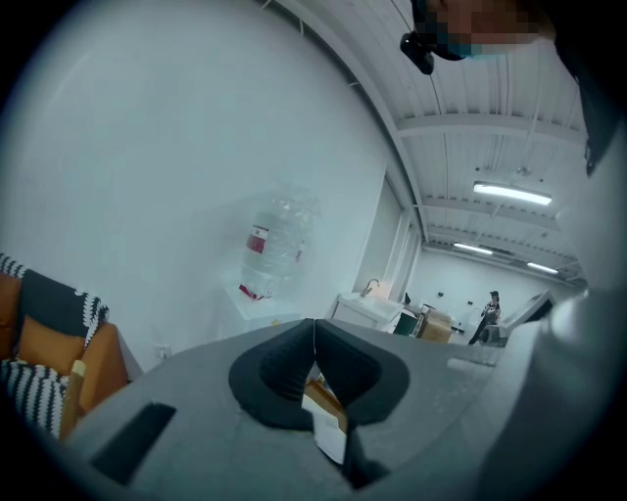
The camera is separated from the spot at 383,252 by 258 centimeters.
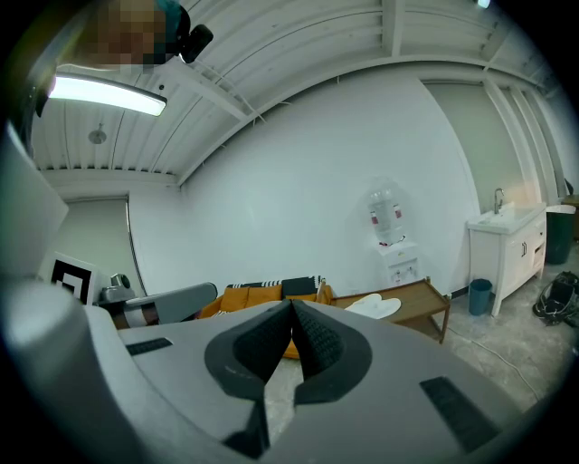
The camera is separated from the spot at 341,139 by 119 centimeters.
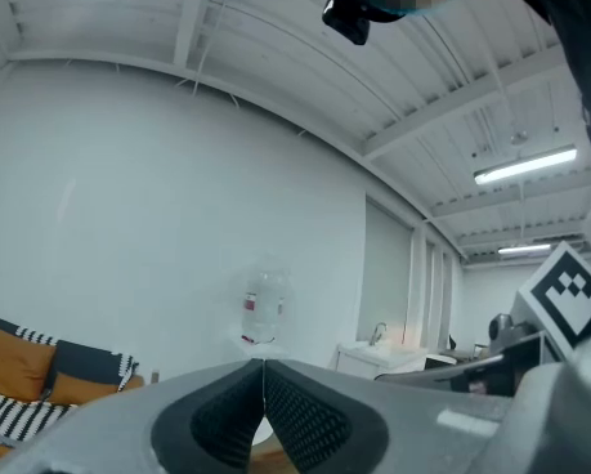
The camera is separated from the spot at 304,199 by 176 centimeters.
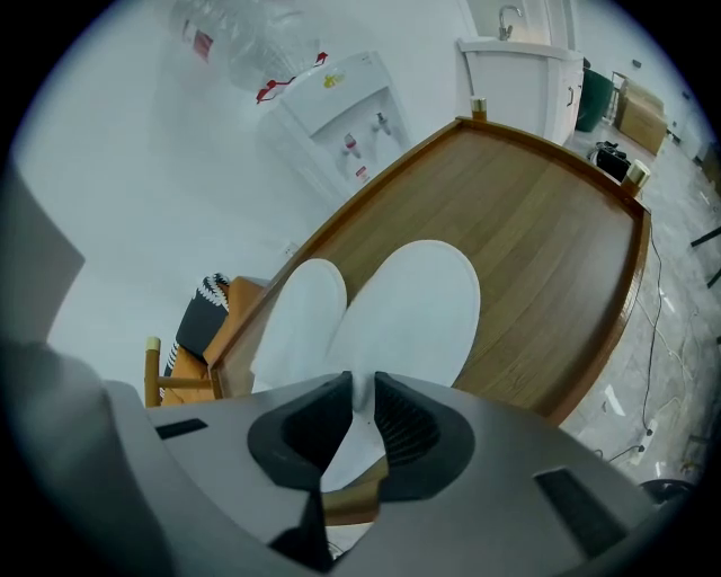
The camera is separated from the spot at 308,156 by 31 centimeters.
